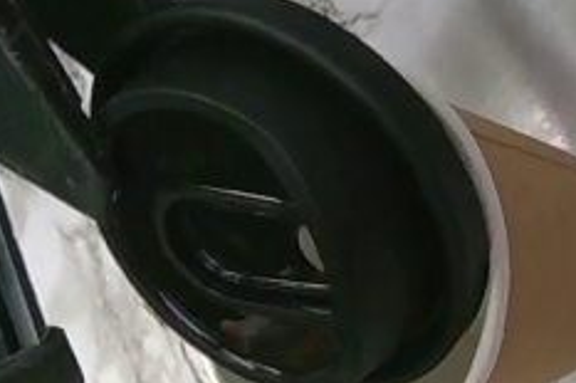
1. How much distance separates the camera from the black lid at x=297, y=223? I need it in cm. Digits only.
16.9
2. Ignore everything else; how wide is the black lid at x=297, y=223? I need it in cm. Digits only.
8.3
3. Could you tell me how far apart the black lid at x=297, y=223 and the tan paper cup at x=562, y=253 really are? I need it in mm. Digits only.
67
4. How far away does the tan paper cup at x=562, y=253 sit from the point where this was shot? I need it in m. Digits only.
0.209
